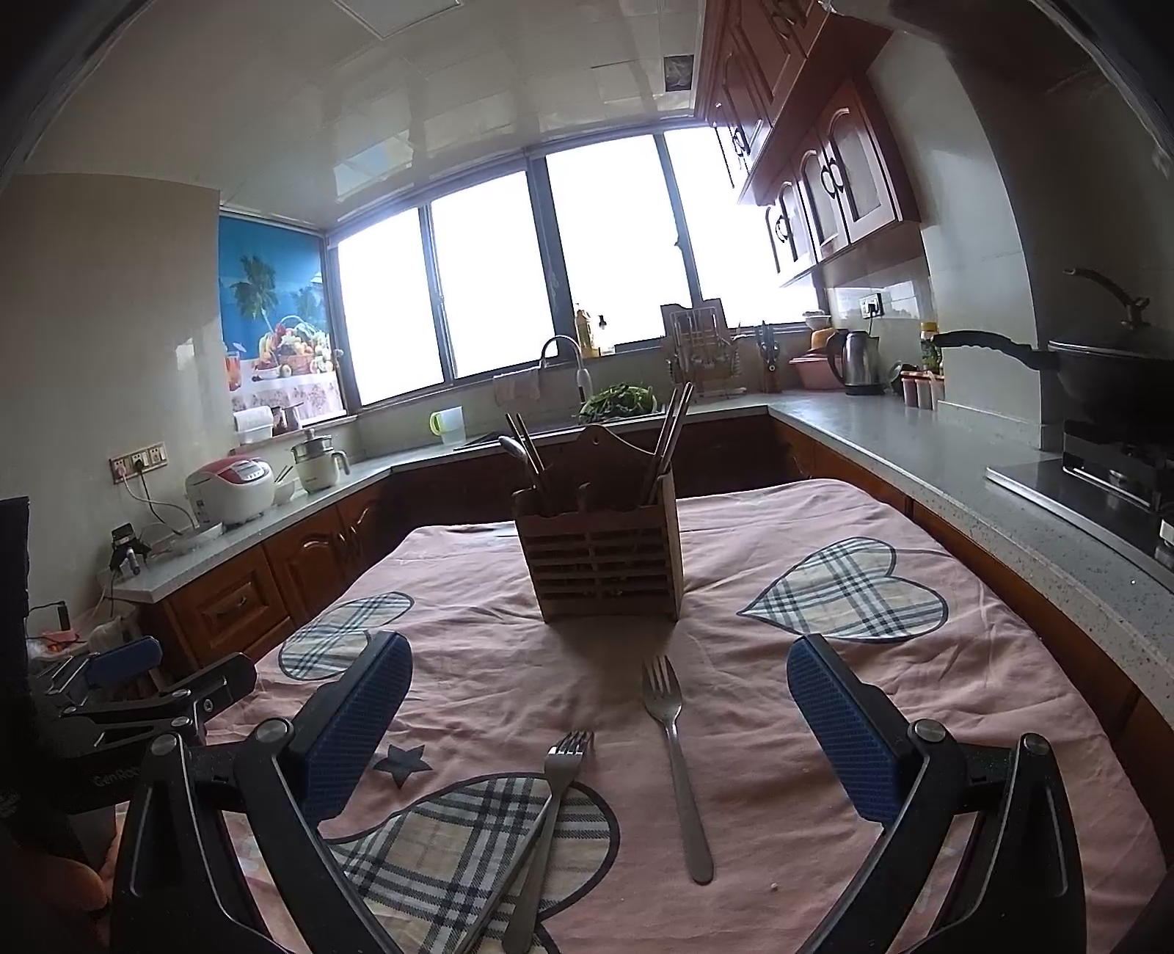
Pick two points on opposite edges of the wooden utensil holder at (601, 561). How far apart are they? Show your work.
Physical size ≈ 14.8 cm
Edges: (527, 563), (679, 545)
Size in the image = √((679 - 527)² + (563 - 545)²) = 153 px
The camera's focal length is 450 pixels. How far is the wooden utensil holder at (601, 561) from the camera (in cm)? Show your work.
Depth = focal length × physical size / size in the image = 450 × 14.8 / 153 = 43.5 cm
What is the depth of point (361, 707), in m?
0.081
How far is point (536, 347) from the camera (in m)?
2.188
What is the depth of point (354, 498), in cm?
143.0
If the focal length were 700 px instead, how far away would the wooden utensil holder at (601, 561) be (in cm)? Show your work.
Depth = focal length × physical size / size in the image = 700 × 14.8 / 153 = 67.7 cm
